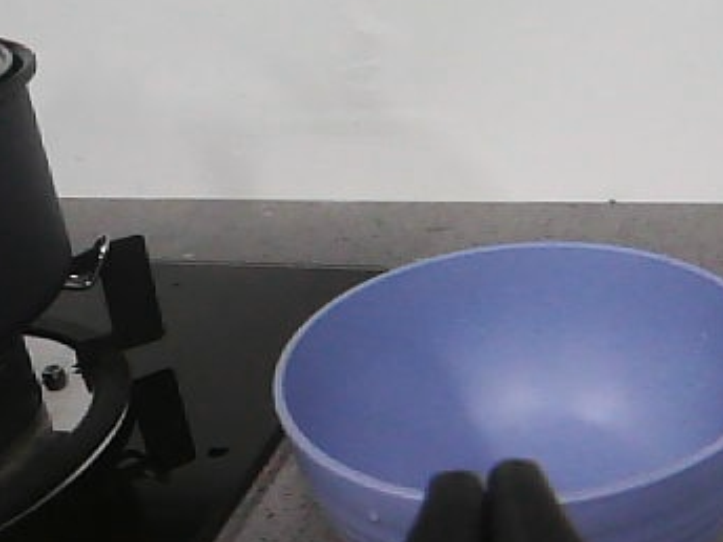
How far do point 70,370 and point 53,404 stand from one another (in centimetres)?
2.3

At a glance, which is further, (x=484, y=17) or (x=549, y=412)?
(x=484, y=17)

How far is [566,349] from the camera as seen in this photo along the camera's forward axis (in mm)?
368

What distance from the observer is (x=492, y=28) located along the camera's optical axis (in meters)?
0.574

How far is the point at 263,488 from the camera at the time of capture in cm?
38.3

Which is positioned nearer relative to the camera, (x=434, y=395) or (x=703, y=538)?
(x=703, y=538)

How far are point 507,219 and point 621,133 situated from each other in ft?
0.275

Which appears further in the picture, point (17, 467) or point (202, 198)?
point (202, 198)

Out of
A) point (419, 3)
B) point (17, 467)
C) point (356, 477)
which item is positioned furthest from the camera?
point (419, 3)

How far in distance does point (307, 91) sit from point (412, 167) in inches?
3.02

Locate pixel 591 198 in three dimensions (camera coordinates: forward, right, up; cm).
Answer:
(60.4, 13.7, 4.4)

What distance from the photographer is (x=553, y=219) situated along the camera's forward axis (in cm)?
57.0

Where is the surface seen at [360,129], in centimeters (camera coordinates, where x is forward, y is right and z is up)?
(62.5, 0.0, 8.6)

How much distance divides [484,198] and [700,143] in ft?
0.437

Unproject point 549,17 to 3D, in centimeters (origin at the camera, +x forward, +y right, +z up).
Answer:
(56.2, 10.4, 14.1)

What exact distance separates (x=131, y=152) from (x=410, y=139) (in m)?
0.183

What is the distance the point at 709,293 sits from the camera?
0.326 meters

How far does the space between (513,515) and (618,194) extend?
524 mm

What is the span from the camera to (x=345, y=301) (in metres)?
0.349

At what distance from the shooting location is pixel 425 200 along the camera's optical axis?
0.634 m

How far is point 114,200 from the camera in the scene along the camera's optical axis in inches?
27.19

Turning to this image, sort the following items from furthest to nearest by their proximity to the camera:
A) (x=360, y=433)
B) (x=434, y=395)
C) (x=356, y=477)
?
(x=434, y=395) → (x=360, y=433) → (x=356, y=477)

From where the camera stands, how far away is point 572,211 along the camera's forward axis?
0.577 m
